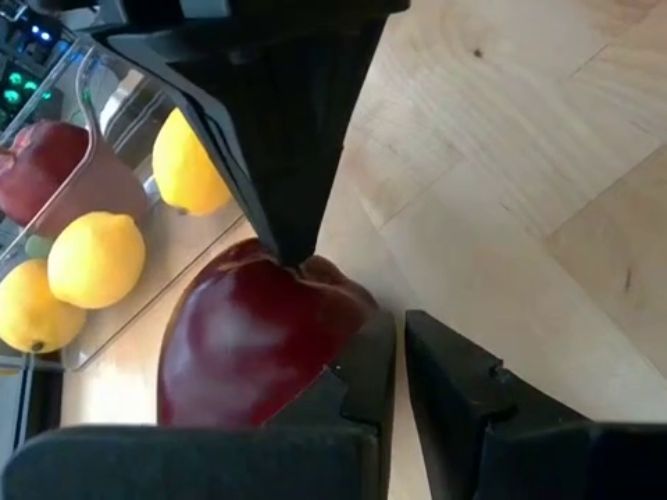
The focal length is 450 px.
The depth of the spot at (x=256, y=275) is 6 inches.
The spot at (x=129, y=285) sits 12 inches from the camera.
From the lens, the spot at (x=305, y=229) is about 5 inches away.
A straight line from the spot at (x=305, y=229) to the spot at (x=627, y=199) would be 4 inches long.
